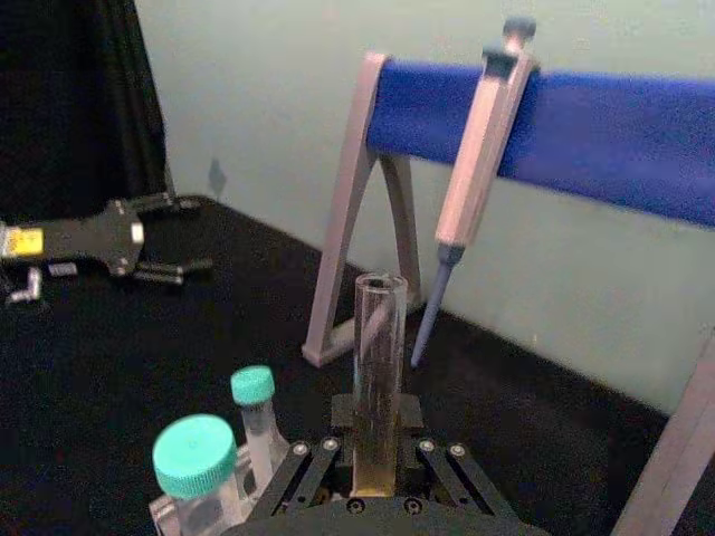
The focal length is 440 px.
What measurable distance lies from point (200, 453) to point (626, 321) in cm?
36.1

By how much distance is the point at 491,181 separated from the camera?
276mm

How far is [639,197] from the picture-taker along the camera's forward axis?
23.3cm

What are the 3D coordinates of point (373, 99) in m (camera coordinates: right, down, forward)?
(0.015, -0.134, 0.349)

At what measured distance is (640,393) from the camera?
391 millimetres

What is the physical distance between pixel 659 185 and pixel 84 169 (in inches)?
38.23

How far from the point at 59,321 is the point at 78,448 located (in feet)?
0.667

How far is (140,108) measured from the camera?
2.881 feet

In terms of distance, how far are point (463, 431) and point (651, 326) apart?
0.600 feet

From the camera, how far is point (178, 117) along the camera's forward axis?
85.6 cm

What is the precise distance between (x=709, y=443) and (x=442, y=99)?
254 millimetres

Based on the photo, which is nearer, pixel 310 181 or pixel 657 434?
pixel 657 434

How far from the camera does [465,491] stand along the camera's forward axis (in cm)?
11.7

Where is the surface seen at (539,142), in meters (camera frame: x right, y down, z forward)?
(0.112, -0.076, 0.265)

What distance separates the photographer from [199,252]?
63.9cm

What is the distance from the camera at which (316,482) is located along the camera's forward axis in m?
0.118

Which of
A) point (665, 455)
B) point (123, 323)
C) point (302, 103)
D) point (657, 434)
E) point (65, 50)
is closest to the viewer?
point (665, 455)

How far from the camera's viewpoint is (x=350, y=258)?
615 mm

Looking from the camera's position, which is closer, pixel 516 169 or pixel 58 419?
pixel 516 169

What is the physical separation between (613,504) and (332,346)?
0.255m

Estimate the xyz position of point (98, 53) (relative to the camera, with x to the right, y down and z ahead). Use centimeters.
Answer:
(-48.1, -40.5, 81.9)

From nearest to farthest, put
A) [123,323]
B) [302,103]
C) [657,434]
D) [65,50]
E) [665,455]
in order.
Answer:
[665,455], [657,434], [123,323], [302,103], [65,50]

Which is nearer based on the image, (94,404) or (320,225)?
(94,404)
